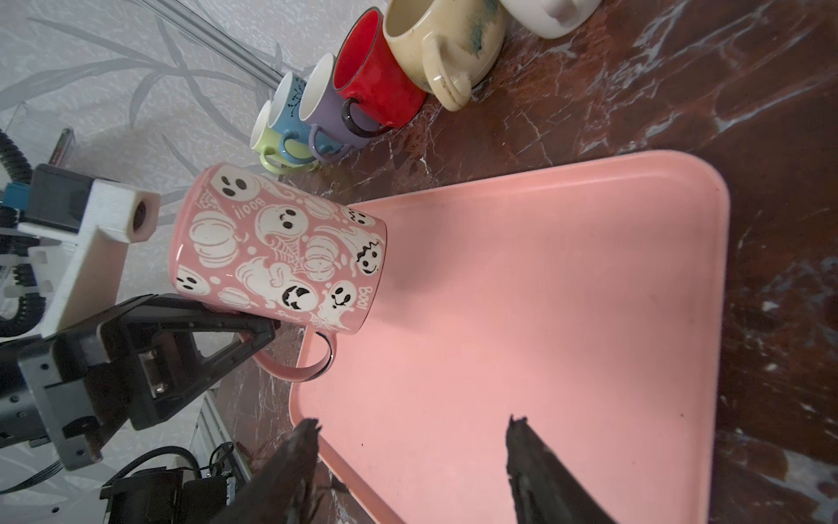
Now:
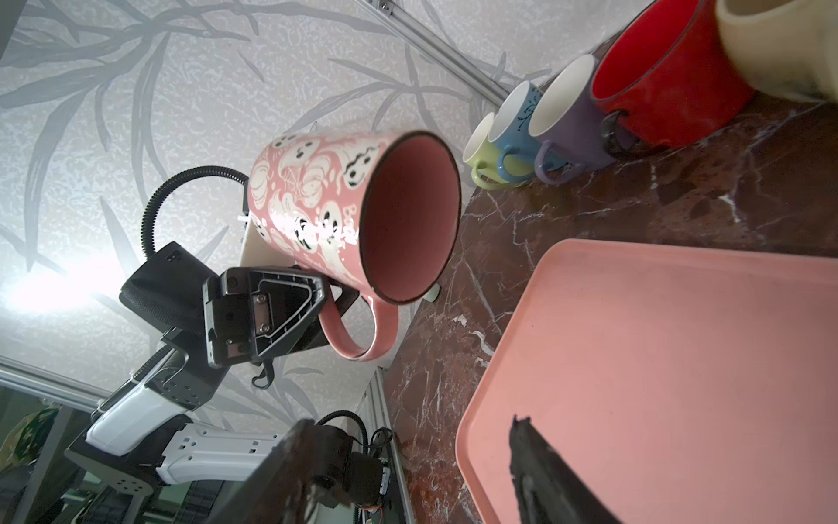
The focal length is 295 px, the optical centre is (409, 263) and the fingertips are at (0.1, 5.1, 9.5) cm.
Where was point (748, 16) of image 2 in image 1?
[394, 37]
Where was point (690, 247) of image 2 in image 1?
[407, 193]
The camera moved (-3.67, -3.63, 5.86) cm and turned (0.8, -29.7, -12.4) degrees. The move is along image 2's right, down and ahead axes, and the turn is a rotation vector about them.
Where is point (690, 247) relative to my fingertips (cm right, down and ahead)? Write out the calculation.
Match in image 1: (407, 193)
Lens distortion: small
With the camera's turn undone = (407, 193) rotated by (-0.8, 29.7, 12.4) degrees = (592, 206)
Parallax in x = 592 - 690 = -98 px
Pixels from centre = 592 - 409 = 183 px
Depth = (focal length * move right - pixels from centre * move ahead) / parallax = (295 * (-3.67) - 183 * 5.86) / (-98) = (-1082.65 - 1072.38) / (-98) = -2155.03 / (-98) = 22.0 cm
Right of the camera = (x - centre x) * depth / focal length = (690 - 409) * 22.0 / 295 = 21.0 cm
Down from the camera = (y - centre y) * depth / focal length = (247 - 263) * 22.0 / 295 = -1.2 cm
From the fingertips = (right, down, depth) - fingertips = (21.0, -1.2, 22.0) - (0.1, 5.1, 9.5) = (20.9, -6.3, 12.5) cm
Would closing now pinch that exact spot? no
